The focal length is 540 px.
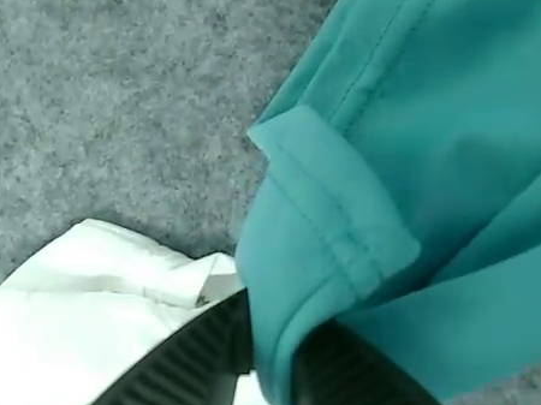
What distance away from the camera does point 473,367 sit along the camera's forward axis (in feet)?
0.43

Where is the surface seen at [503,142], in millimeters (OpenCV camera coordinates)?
(60, -15, 138)

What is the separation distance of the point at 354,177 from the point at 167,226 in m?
0.08

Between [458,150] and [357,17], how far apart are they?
0.04 metres

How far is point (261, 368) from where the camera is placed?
121mm

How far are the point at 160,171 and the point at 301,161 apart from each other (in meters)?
0.07

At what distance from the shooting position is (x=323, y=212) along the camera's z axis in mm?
122

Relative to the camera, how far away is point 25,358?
0.17 m

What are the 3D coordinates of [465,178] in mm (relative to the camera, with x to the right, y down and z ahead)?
(51, -6, 139)

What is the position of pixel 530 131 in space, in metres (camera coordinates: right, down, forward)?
(0.067, -0.018, 0.137)

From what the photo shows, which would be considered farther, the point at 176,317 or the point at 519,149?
the point at 176,317

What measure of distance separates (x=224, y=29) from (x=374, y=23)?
2.00 inches

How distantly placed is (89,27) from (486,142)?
126mm

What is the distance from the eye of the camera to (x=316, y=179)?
0.12m

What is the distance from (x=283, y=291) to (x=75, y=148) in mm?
101

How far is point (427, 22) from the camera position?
0.14 meters

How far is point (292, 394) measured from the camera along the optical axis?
113 millimetres

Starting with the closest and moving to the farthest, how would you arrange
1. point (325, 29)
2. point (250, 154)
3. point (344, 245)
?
point (344, 245), point (325, 29), point (250, 154)

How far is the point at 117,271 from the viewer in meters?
0.18

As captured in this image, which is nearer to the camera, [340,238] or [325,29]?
[340,238]

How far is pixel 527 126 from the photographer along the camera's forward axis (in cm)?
13.7

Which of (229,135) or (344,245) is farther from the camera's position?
(229,135)

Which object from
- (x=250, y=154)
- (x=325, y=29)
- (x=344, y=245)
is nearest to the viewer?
(x=344, y=245)
